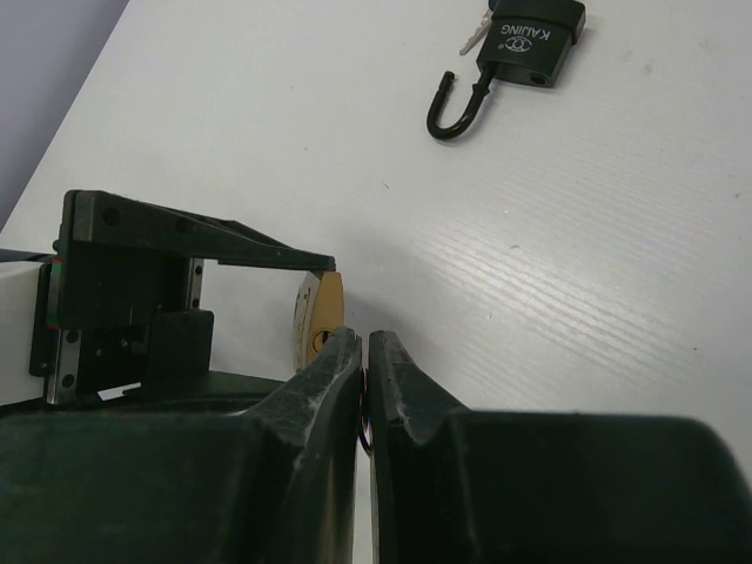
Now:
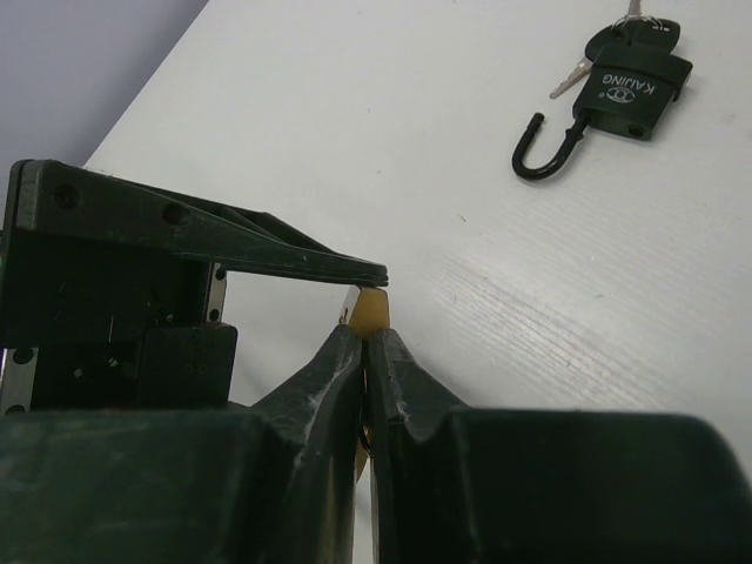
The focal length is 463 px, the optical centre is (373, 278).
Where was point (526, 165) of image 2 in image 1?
[440, 125]
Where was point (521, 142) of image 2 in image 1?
[434, 103]
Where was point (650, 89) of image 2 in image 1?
[545, 35]
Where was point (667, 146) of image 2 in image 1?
[571, 90]
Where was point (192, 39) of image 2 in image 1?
[120, 33]
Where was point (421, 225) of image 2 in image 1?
[348, 196]
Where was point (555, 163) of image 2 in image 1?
[465, 119]
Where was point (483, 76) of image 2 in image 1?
[396, 40]
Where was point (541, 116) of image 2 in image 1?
[451, 75]
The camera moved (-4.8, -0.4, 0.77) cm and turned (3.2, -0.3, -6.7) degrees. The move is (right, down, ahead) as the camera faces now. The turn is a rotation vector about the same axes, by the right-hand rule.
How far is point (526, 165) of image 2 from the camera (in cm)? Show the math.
In image 1: (440, 125)
Lens distortion: small
With the camera's turn undone = (440, 125) rotated by (-3.2, 0.3, 6.7) degrees = (457, 162)
Disparity in x = 457 − 526 = -69 px
Pixels from centre = 457 − 373 = 84 px
Depth = (focal length × move right − pixels from centre × move ahead) / disparity = (463 × (-4.8) − 84 × 0.77) / (-69) = (-2222.4 − 64.68) / (-69) = -2287.08 / (-69) = 33.1 cm
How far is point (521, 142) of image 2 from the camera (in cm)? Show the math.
In image 1: (434, 103)
Lens distortion: small
With the camera's turn undone = (434, 103) rotated by (-3.2, 0.3, 6.7) degrees = (453, 140)
Disparity in x = 453 − 521 = -68 px
Pixels from centre = 453 − 373 = 80 px
Depth = (focal length × move right − pixels from centre × move ahead) / disparity = (463 × (-4.8) − 80 × 0.77) / (-68) = (-2222.4 − 61.6) / (-68) = -2284 / (-68) = 33.6 cm
